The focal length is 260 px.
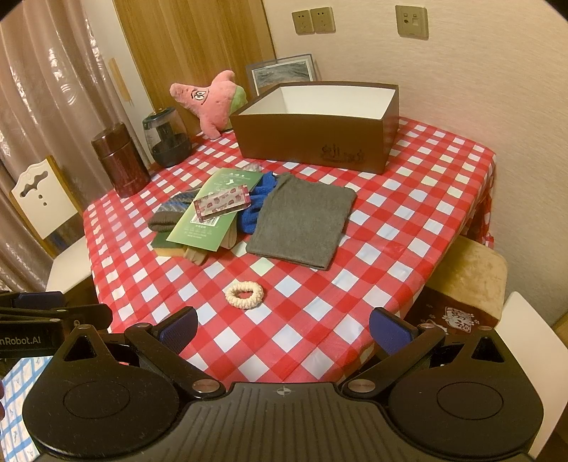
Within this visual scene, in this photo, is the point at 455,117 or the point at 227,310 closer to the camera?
the point at 227,310

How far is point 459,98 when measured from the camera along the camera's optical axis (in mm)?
472

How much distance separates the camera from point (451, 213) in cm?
37.9

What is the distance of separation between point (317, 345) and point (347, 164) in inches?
14.13

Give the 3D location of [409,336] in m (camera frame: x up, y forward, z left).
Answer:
(-0.035, 0.091, -0.049)

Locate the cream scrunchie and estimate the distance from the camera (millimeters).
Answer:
(244,293), 363 millimeters

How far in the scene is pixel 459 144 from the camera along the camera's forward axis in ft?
1.654

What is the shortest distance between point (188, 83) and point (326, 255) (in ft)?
2.371

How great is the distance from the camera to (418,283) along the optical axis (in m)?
0.321

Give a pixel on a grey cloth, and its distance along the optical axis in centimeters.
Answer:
(302,222), 41.2 centimeters

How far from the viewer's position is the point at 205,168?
2.096 ft

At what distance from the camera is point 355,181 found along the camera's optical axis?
1.575 feet

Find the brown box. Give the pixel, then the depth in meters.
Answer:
(312, 135), 0.486 meters

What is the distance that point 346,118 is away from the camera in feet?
1.390

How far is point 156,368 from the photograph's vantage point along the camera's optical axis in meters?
0.064

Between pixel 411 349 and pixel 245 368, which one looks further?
pixel 245 368

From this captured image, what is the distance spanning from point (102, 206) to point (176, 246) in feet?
1.429

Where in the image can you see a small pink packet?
[222,204]

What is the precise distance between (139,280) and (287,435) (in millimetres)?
458

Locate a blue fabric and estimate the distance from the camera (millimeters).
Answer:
(260, 198), 445 millimeters

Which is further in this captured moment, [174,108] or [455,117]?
[174,108]

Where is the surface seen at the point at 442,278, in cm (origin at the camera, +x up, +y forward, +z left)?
(-7.3, 52.0, -35.7)

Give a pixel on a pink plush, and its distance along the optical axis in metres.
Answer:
(209,103), 0.683 metres
